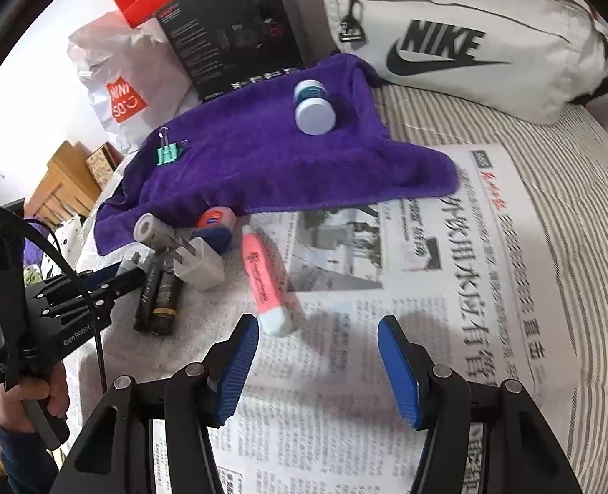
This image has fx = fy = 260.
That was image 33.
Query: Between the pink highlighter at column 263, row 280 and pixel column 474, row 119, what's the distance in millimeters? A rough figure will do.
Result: 255
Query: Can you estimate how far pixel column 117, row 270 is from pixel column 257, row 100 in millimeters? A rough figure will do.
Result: 270
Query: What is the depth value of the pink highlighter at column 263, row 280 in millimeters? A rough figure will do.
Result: 156
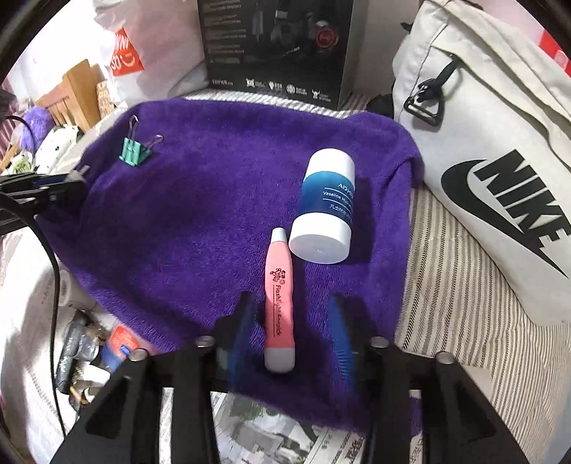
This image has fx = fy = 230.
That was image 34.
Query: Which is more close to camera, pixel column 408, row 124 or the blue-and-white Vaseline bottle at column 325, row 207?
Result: blue-and-white Vaseline bottle at column 325, row 207
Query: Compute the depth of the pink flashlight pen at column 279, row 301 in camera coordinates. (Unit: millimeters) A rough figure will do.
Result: 121
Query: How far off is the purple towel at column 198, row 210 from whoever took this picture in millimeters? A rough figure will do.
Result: 169
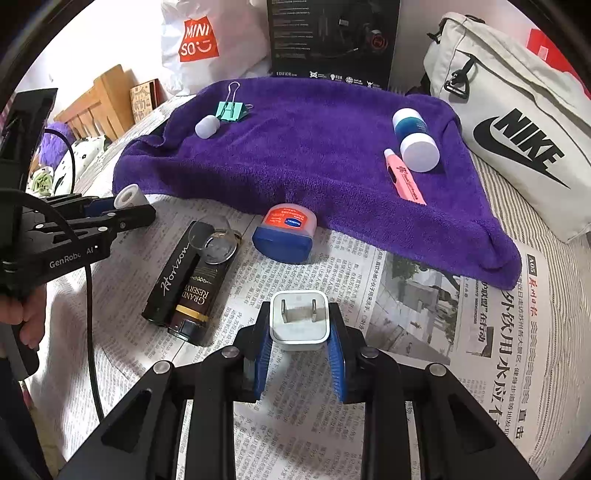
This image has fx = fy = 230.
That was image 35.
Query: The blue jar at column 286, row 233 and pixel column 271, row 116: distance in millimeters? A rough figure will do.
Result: 191
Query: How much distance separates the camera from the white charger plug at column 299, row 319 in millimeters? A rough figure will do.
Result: 99
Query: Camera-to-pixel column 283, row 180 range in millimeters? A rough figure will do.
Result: 135
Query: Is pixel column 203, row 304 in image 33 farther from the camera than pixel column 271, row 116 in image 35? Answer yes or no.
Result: no
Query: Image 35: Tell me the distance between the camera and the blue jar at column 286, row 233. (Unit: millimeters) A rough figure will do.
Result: 132
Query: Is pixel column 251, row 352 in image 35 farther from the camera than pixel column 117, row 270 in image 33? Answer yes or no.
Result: no
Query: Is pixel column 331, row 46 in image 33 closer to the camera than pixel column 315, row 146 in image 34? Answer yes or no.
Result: no
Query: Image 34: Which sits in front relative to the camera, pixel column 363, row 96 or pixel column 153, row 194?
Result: pixel column 153, row 194
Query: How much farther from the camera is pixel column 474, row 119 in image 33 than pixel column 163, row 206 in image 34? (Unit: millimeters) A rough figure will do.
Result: 26
